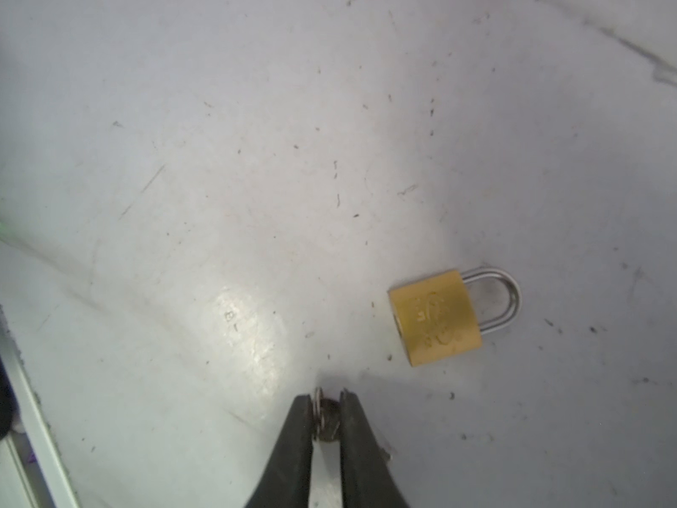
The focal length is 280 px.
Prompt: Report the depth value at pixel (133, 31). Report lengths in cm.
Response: 11.8

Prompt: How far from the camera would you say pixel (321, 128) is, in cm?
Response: 11.1

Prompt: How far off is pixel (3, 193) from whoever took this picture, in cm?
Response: 11.6

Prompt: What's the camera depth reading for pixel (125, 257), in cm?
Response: 11.2

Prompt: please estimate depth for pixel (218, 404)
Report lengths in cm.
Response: 10.8

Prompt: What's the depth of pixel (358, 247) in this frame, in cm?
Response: 10.8

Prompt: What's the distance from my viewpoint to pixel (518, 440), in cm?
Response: 10.3

